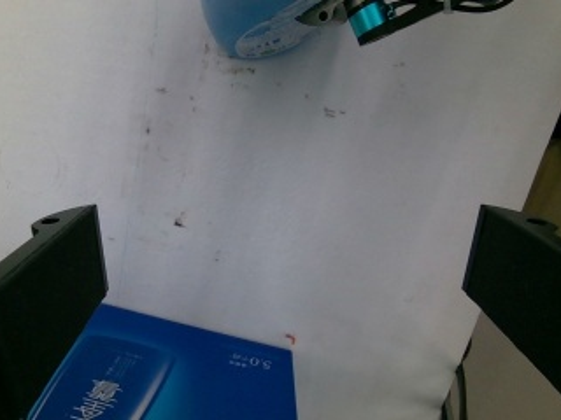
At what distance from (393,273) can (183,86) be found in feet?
0.723

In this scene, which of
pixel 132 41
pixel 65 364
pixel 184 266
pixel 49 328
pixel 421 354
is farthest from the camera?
pixel 421 354

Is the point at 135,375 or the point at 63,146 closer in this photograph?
the point at 135,375

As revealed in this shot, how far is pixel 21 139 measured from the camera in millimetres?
282

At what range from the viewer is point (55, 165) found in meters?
0.287

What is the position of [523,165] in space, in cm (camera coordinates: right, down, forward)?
(18.1, -3.4, 29.8)

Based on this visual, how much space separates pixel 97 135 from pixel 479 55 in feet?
0.941

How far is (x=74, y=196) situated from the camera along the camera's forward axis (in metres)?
0.293

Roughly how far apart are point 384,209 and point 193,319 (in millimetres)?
181

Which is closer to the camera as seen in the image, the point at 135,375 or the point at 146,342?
the point at 135,375

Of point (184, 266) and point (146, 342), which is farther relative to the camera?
point (184, 266)

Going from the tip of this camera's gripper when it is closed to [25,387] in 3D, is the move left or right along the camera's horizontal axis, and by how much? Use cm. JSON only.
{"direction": "left", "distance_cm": 4.6}

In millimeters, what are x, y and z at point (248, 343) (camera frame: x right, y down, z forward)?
(-27, 112, 316)

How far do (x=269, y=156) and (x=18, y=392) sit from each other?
9.57 inches

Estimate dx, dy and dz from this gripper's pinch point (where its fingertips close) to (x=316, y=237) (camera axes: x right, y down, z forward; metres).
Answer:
(0.027, 0.014, 0.192)

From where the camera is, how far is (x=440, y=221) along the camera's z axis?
306 mm

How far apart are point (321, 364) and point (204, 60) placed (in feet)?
0.872

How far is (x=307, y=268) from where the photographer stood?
0.311m

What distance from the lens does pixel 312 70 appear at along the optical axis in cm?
27.8

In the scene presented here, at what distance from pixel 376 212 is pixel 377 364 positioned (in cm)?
13.5

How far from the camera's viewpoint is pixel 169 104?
0.280 meters

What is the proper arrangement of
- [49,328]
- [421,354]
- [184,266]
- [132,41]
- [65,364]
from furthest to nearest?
1. [421,354]
2. [184,266]
3. [132,41]
4. [65,364]
5. [49,328]

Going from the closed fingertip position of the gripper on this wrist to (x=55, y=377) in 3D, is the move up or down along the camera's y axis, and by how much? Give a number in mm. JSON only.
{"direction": "down", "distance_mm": 94}

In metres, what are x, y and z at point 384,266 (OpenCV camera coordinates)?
(0.083, 0.046, 0.313)

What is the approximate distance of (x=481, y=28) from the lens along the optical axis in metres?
0.276

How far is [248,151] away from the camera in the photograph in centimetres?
28.9

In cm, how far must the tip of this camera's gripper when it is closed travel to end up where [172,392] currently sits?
17.9
